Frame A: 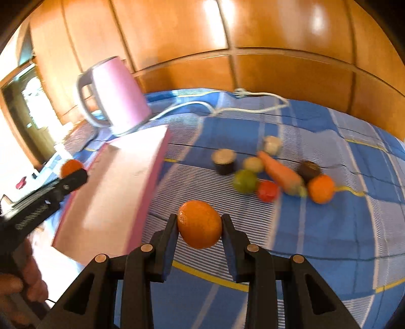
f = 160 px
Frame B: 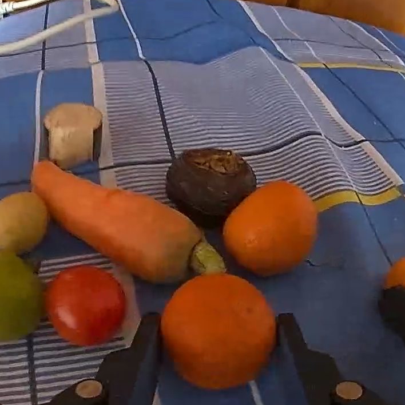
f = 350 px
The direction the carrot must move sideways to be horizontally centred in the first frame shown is left.
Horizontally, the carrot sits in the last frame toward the left.
